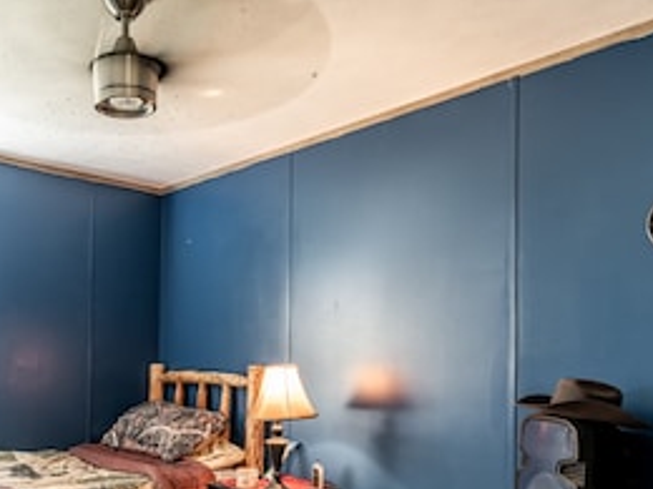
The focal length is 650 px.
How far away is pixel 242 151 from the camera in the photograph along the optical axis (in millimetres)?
4164

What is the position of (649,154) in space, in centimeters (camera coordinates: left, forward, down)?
(-116, 289, -30)

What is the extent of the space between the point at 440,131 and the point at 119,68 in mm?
1725

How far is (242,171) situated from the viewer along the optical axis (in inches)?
174

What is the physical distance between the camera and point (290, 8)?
2.44m

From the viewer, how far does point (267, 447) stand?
371cm

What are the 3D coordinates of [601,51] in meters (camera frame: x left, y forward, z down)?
(-1.02, 3.05, -0.72)

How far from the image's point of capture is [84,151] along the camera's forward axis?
3965mm

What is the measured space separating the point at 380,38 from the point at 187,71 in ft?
2.54

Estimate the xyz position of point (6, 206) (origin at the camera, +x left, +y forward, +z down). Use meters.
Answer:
(2.09, 3.98, -0.26)

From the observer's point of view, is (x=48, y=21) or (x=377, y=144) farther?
(x=377, y=144)

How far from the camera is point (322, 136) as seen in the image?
394 cm

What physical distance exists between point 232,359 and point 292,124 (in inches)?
60.6

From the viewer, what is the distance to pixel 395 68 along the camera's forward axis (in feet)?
10.3

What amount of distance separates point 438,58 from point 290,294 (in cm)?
154

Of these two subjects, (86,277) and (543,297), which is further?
(86,277)

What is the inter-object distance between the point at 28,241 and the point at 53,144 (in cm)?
74

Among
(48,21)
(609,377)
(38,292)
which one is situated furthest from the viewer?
(38,292)

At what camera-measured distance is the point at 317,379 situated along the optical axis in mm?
3738

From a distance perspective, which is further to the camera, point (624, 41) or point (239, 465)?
point (239, 465)

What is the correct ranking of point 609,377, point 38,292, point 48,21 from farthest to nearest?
point 38,292, point 609,377, point 48,21

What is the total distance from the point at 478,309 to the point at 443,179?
2.17 feet

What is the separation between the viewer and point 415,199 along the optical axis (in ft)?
11.5
